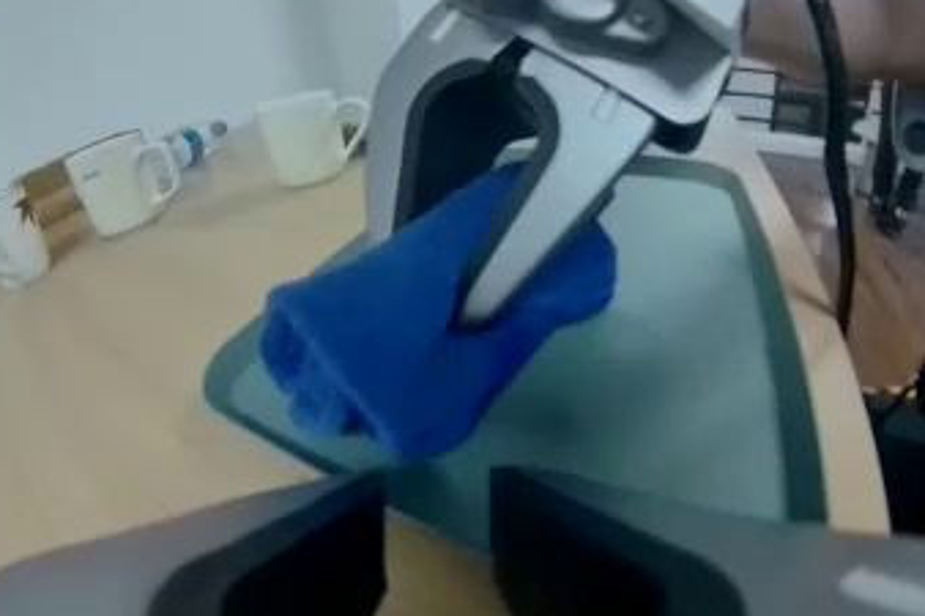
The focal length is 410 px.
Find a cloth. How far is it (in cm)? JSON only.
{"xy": [368, 351], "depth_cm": 11.6}
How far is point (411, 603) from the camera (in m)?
0.099
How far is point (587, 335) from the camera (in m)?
0.182
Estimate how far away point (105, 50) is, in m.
0.635
